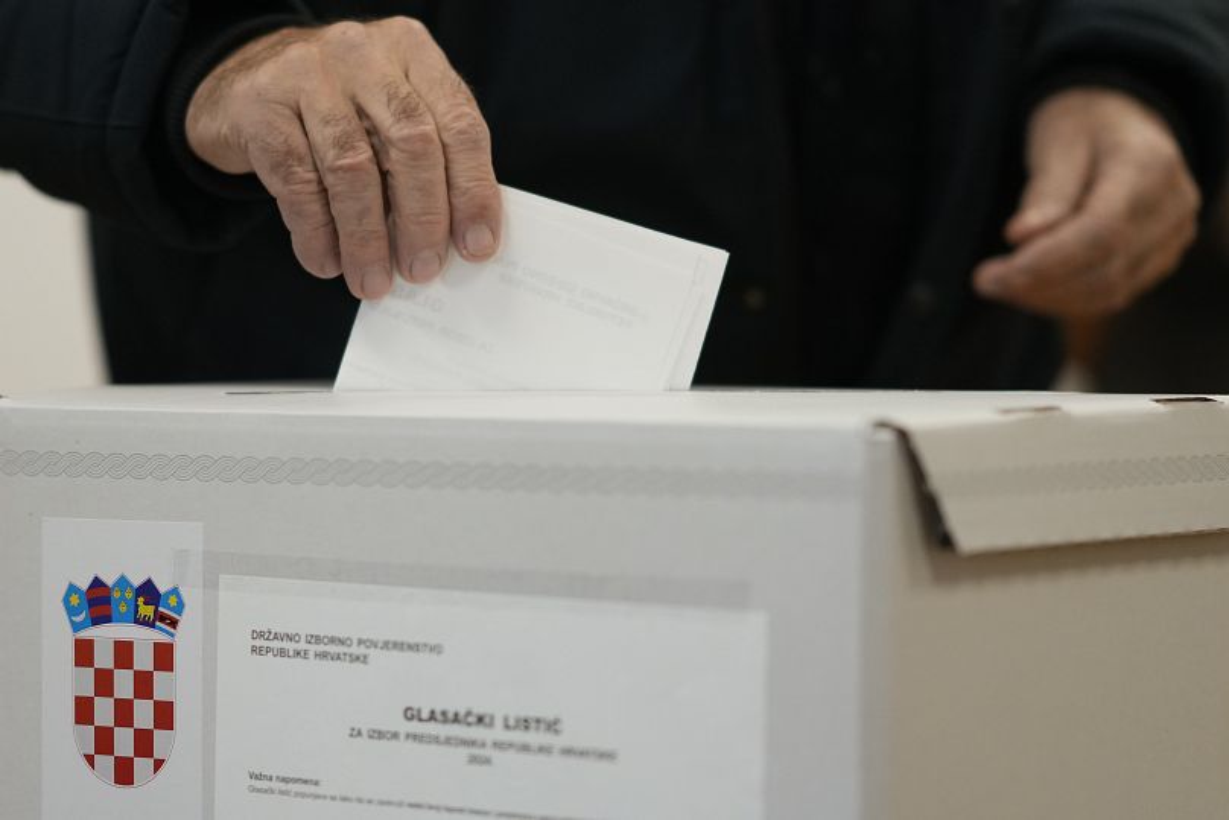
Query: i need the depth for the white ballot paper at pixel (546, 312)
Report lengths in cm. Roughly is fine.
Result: 76cm.
